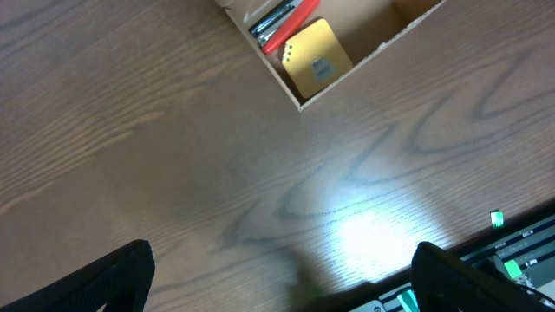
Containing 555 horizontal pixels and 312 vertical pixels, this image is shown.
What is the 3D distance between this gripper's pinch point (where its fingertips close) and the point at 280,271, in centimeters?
36.8

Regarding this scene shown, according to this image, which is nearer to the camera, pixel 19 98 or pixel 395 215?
pixel 395 215

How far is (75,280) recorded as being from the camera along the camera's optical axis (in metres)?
0.065

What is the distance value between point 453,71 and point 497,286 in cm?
39.4

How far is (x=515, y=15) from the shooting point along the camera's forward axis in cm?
36.4

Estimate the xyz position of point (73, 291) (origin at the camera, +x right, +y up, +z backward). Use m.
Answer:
(-0.046, -0.030, -0.061)

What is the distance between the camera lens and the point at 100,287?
6.9 centimetres

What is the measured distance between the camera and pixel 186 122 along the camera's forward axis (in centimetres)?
41.8

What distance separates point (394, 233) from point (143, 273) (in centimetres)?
39.2

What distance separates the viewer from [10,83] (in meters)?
0.433

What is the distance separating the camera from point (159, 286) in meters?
0.455

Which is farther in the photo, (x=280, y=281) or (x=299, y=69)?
(x=280, y=281)

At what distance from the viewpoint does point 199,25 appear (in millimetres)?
399

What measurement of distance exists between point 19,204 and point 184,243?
284mm

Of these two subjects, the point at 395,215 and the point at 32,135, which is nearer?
the point at 395,215

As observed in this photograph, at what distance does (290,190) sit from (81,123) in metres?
0.337

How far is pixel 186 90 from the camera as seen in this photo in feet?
1.351

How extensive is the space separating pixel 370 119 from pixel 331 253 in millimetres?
207

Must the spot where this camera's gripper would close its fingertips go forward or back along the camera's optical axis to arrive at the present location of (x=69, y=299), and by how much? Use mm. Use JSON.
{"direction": "back", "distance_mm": 35}

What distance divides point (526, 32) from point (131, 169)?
58.7 centimetres

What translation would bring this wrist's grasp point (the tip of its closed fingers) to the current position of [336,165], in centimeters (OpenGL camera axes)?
(8.4, 2.1, -31.2)

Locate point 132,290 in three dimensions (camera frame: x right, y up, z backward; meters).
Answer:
(-0.044, -0.040, -0.084)

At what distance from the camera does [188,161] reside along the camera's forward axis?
1.394 ft

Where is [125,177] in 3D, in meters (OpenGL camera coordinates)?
(-0.240, -0.032, -0.436)

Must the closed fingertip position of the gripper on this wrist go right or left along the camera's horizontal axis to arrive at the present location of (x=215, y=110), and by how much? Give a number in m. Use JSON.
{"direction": "left", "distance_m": 0.093}
